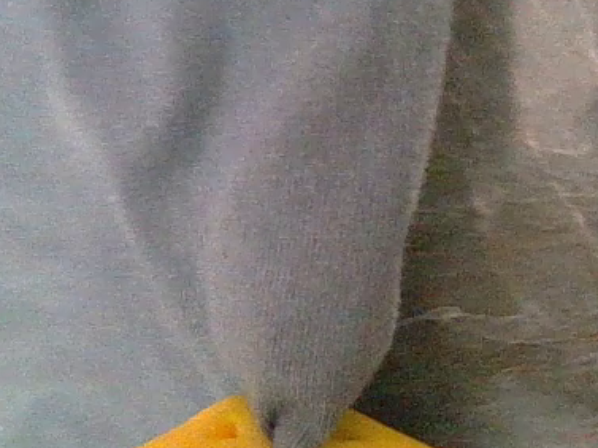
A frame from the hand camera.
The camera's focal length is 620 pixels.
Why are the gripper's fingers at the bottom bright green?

They aren't green; they're yellow.

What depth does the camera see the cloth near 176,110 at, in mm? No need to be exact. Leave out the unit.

115

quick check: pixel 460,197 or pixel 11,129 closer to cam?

pixel 460,197

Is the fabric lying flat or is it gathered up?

Gathered up into folds

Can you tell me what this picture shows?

A close-up of soft grey fabric bunched to a narrow end between yellow gripper fingers, with a dull, streaky surface to the right.

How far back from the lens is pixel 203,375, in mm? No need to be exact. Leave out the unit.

129

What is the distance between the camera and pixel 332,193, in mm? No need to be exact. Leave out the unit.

89

